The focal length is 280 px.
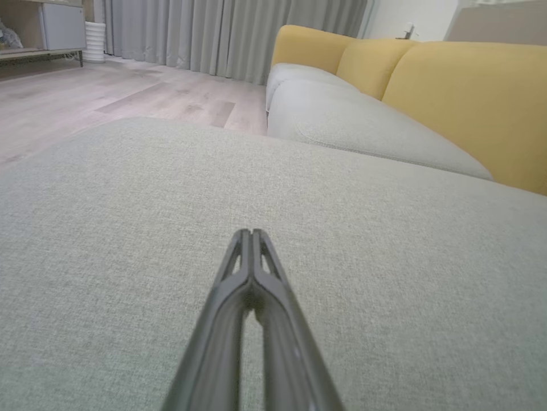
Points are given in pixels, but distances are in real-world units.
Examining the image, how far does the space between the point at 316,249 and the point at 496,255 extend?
0.19m

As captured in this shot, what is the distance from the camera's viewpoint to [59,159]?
0.29 m

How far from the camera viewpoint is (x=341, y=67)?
2.57m

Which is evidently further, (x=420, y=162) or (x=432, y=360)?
(x=420, y=162)

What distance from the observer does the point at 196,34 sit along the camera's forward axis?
331.1 cm

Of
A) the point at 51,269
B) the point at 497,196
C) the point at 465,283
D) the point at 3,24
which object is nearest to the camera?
the point at 51,269

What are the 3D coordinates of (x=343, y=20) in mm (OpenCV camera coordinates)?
(807, -2156, 3348)

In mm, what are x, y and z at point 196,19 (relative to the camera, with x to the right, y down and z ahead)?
(-905, -2185, 3234)

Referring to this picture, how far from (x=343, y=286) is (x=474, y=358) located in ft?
0.31

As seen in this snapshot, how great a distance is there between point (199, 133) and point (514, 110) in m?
0.86

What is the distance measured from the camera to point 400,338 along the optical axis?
18.6cm

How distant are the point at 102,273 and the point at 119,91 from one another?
2.24 meters

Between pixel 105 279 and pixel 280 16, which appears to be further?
pixel 280 16

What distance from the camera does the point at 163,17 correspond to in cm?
319.9

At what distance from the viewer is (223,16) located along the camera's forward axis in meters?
3.24

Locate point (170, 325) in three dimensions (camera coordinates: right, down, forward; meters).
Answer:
(-0.062, 0.072, 0.159)

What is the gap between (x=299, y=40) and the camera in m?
2.64

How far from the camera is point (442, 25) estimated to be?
68.85 inches

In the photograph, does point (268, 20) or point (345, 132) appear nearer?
point (345, 132)

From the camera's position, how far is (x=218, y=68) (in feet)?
11.51

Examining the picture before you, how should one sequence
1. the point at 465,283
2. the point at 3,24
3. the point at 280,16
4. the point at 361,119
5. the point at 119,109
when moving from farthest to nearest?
the point at 280,16 > the point at 3,24 > the point at 119,109 > the point at 361,119 > the point at 465,283

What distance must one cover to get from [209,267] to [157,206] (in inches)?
3.30

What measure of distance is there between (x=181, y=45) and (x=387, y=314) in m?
3.94
